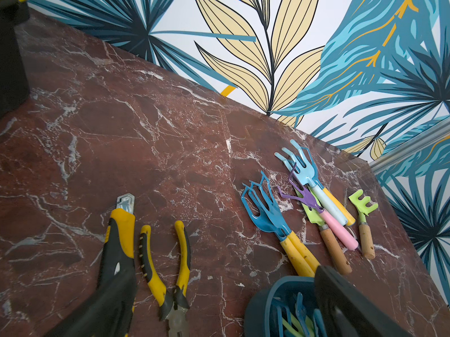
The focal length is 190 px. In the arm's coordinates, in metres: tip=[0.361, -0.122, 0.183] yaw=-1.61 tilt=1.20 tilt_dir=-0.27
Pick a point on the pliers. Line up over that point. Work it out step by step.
Pliers: at (183, 275)
Where the gripper would land: (149, 304)
Gap right in the picture ≈ 0.030 m
Gap up in the picture ≈ 0.028 m
Picture right, in the arm's axes = (cos(yaw), sin(yaw)) = (cos(-1.61), sin(-1.61)) = (-0.039, -0.999)
Picture up, in the arm's axes = (-sin(yaw), cos(yaw)) = (0.999, -0.039)
Move = gap right * picture right + gap up * picture up = 0.030 * (-0.039, -0.999) + 0.028 * (0.999, -0.039) = (0.027, -0.031) m
Target = tip + move = (0.361, -0.122) + (0.027, -0.031) = (0.388, -0.153) m
Distance to move = sqrt(0.027^2 + (-0.031)^2) = 0.041 m
Lined up before moving (within 0.02 m)? 0.041 >= 0.02, so no
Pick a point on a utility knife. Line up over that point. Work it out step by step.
Utility knife: at (120, 230)
Where the gripper would land: (149, 304)
Gap right in the picture ≈ -0.051 m
Gap up in the picture ≈ 0.063 m
Picture right, in the arm's axes = (cos(yaw), sin(yaw)) = (cos(-1.61), sin(-1.61)) = (-0.039, -0.999)
Picture up, in the arm's axes = (-sin(yaw), cos(yaw)) = (0.999, -0.039)
Move = gap right * picture right + gap up * picture up = -0.051 * (-0.039, -0.999) + 0.063 * (0.999, -0.039) = (0.065, 0.048) m
Target = tip + move = (0.361, -0.122) + (0.065, 0.048) = (0.426, -0.074) m
Distance to move = sqrt(0.065^2 + 0.048^2) = 0.081 m
Lined up before moving (within 0.02 m)? 0.081 >= 0.02, so no
